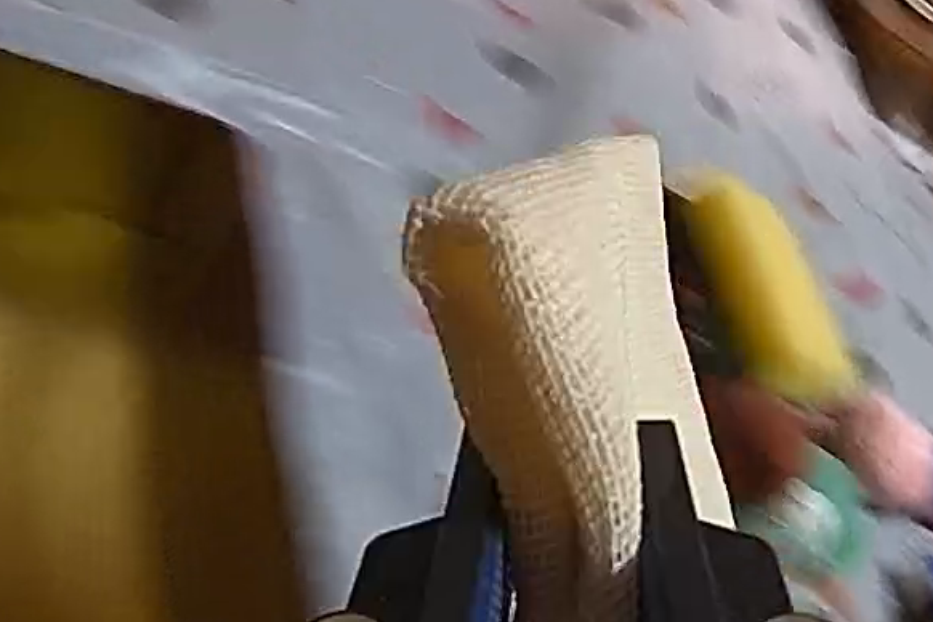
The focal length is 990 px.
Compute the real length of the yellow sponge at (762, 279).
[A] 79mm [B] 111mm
[B]
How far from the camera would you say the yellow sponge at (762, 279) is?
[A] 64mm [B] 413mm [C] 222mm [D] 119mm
[B]
